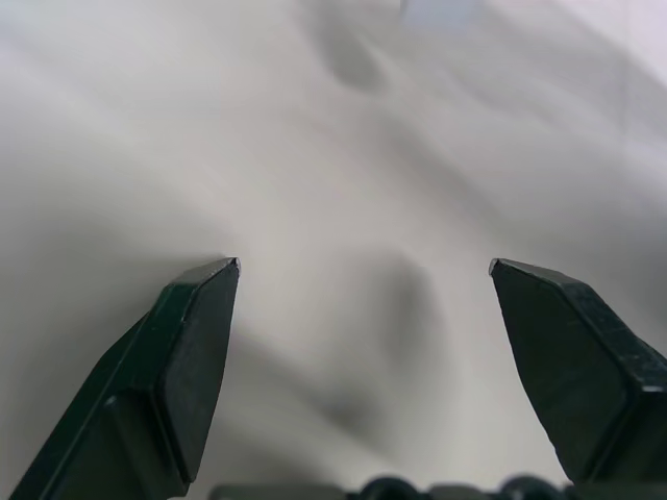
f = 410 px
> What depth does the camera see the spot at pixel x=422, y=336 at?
In camera coordinates, the spot at pixel x=422, y=336 has a depth of 11.6cm.
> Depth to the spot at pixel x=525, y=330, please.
The z-distance from the camera to the spot at pixel x=525, y=330 is 8.6cm.
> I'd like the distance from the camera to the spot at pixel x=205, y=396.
The z-distance from the camera to the spot at pixel x=205, y=396 is 7.5cm.
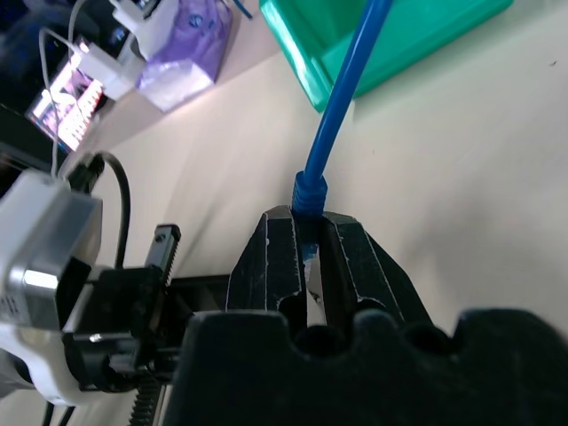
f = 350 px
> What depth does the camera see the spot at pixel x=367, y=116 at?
In camera coordinates, the spot at pixel x=367, y=116 has a depth of 20.1cm.
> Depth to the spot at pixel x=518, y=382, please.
The z-distance from the camera to the spot at pixel x=518, y=382 is 4.7cm.
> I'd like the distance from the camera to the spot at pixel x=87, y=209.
The z-distance from the camera to the spot at pixel x=87, y=209 is 12.4cm.
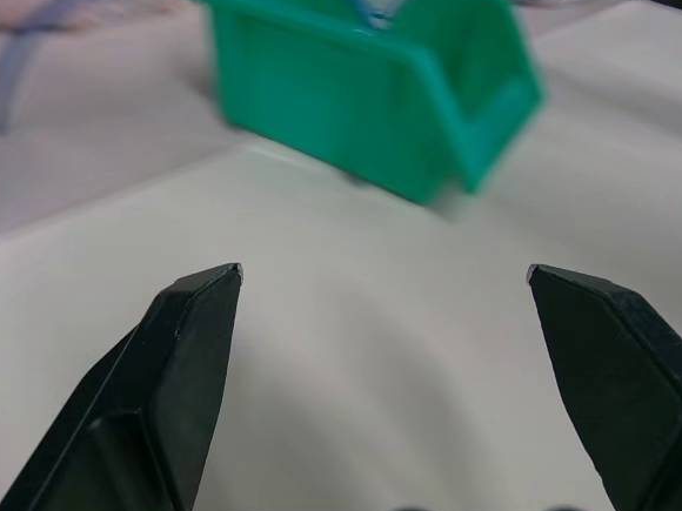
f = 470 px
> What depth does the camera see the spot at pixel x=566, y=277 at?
In camera coordinates, the spot at pixel x=566, y=277 has a depth of 9.0cm.
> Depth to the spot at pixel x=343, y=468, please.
The z-distance from the camera to the spot at pixel x=343, y=468 is 13.9cm.
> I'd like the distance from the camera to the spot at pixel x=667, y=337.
The z-distance from the camera to the spot at pixel x=667, y=337 is 6.7cm.
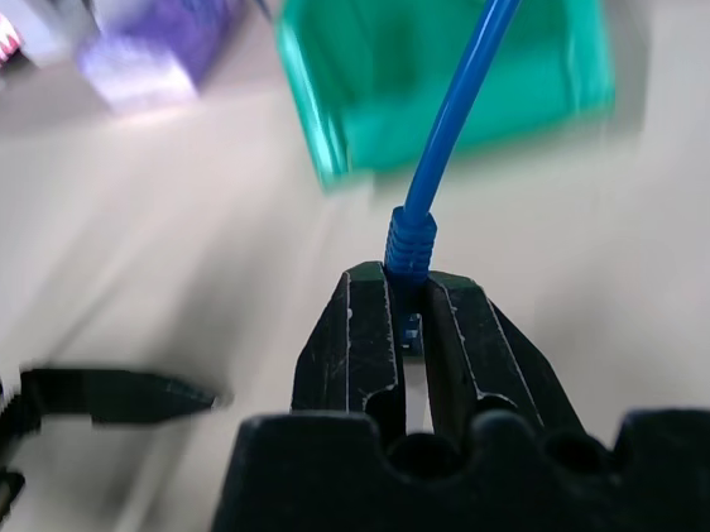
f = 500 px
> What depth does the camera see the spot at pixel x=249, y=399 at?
In camera coordinates, the spot at pixel x=249, y=399 has a depth of 20.0cm.
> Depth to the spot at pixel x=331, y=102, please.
The z-distance from the camera to the spot at pixel x=331, y=102 is 21.0cm.
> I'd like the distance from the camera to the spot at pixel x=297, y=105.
The z-distance from the camera to the spot at pixel x=297, y=105 is 20.5cm.
